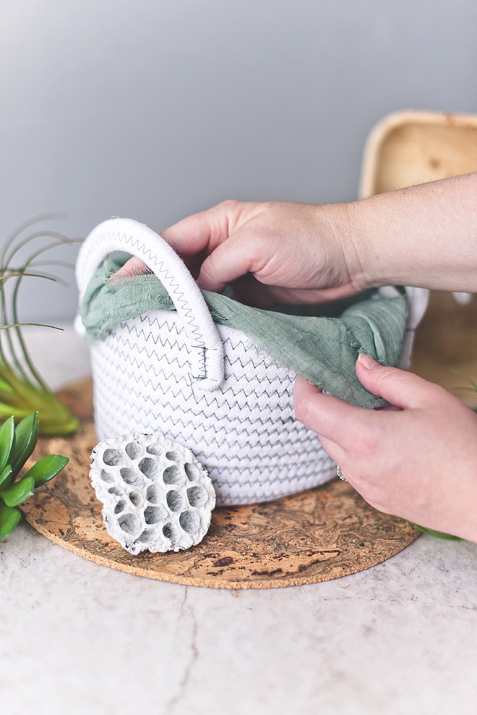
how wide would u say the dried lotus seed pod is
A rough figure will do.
approx. 8 cm

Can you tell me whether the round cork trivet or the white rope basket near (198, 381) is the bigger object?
the round cork trivet

